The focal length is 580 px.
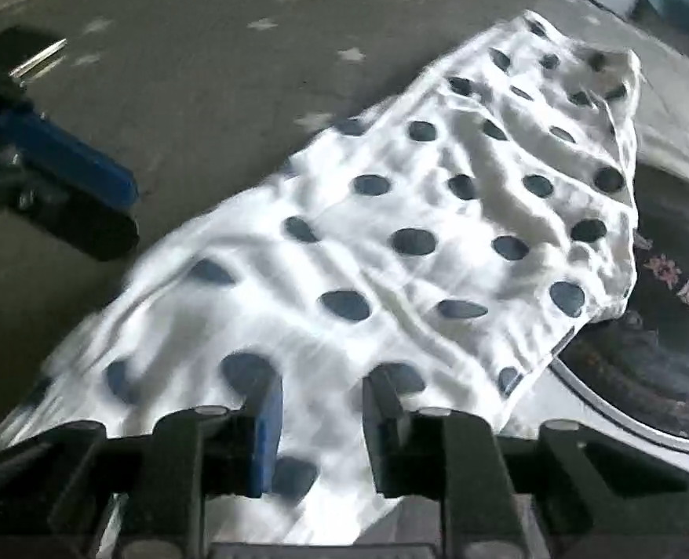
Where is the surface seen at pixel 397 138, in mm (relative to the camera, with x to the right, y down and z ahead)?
(34, -88, 358)

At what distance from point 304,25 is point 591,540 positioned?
484 millimetres

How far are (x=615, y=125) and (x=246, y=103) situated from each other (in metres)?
0.273

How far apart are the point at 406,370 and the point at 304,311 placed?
50 mm

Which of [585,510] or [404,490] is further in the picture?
[404,490]

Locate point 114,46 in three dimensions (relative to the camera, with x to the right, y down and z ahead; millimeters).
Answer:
(-190, -191, 429)

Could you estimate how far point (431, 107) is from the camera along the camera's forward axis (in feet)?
1.243

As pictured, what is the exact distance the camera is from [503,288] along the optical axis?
288 millimetres

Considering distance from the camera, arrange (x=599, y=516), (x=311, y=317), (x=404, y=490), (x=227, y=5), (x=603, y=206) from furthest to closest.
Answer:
(x=227, y=5) → (x=603, y=206) → (x=311, y=317) → (x=404, y=490) → (x=599, y=516)

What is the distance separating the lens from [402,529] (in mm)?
217

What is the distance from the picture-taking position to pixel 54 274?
27.9 centimetres

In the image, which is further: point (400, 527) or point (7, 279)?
point (7, 279)

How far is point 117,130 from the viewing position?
0.356 m

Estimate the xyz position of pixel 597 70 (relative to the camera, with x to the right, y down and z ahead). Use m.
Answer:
(0.217, -0.174, 0.440)

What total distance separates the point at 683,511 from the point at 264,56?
43.3cm

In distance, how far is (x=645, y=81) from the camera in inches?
19.28

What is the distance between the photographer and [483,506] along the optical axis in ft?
0.224

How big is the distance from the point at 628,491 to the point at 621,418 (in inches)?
8.62

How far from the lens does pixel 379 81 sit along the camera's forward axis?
42.0 cm

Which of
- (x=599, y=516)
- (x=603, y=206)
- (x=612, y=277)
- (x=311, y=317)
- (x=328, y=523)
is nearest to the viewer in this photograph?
(x=599, y=516)

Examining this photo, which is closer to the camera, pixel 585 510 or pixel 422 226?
pixel 585 510

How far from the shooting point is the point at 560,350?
0.267m

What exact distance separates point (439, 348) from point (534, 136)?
0.201 metres
